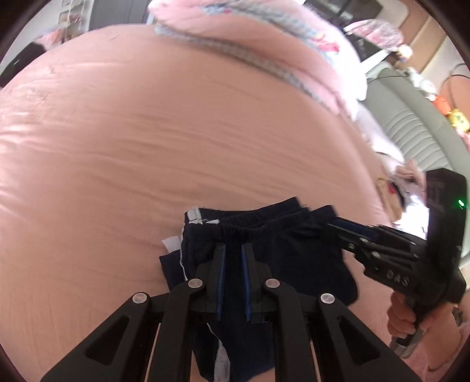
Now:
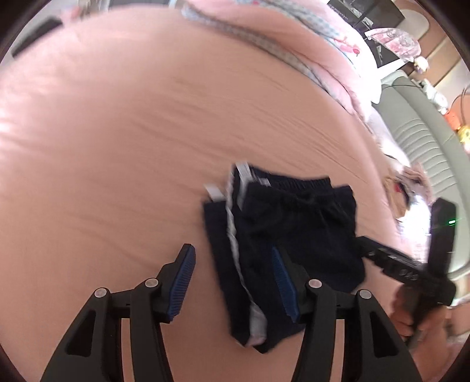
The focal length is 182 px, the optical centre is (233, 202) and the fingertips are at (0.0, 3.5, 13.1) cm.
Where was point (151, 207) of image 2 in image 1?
[113, 267]
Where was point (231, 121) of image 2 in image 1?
[197, 155]
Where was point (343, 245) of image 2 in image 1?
[325, 265]
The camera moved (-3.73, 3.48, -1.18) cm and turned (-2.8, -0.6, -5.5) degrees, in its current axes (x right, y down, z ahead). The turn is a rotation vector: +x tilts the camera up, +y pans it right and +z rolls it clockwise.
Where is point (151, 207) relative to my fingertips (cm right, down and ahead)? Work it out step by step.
Match in image 1: (113, 267)
Lens distortion: too large to triangulate
Estimated depth ≈ 13.7 cm
Right of the camera ≈ -6.6 cm
Down from the camera ≈ 0.4 cm
Offset = (right, down, depth) - fingertips = (-6.6, 0.4, 13.7) - (0.0, 3.5, 13.1) = (-6.6, -3.1, 0.6) cm
Would closing now pinch that exact spot? no
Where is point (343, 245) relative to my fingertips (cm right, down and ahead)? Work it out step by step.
Match in image 1: (325, 265)
Lens distortion: too large to triangulate
Estimated depth ≈ 20.4 cm
Right of the camera ≈ 14.7 cm
Down from the camera ≈ 5.7 cm
Offset = (right, down, depth) - fingertips = (14.7, 5.7, 20.4) - (0.0, 3.5, 13.1) = (14.7, 2.2, 7.3) cm
Would closing now pinch that exact spot? no
